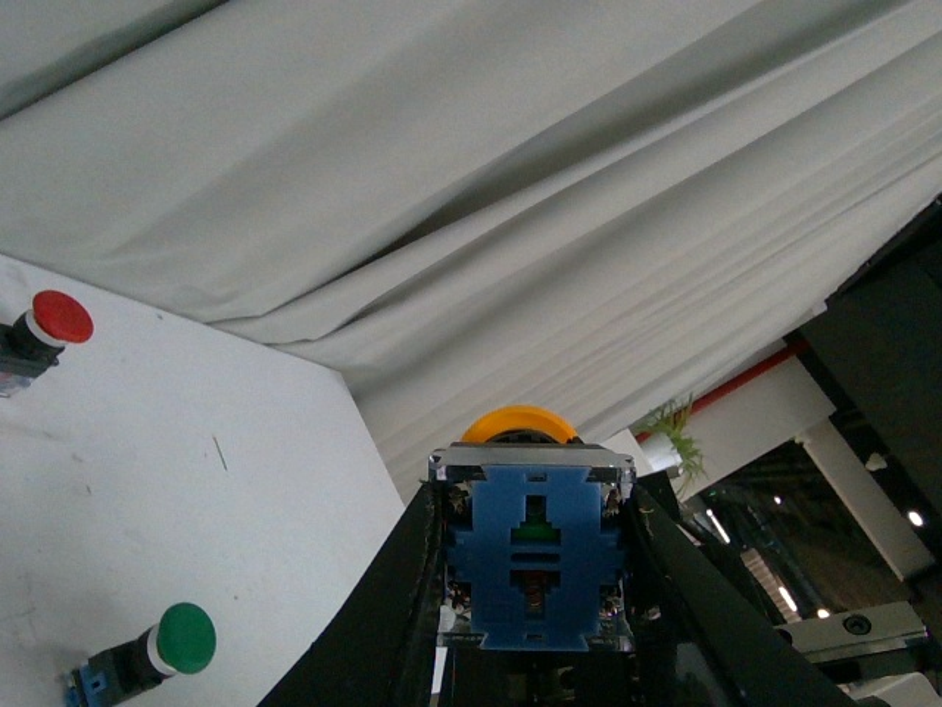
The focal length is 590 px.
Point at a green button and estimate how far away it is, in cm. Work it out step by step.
Location: (184, 632)
Edges: (186, 603), (186, 673)
Apparent size = 673 - 603 = 70 px
Real size ≈ 3.6 cm
Distance = focal length * real size / apparent size = 590 * 3.6 / 70 = 30.3 cm
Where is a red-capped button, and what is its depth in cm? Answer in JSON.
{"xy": [61, 315], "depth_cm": 36.2}
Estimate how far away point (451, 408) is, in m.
1.096
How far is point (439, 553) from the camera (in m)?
0.084
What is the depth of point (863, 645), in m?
0.143
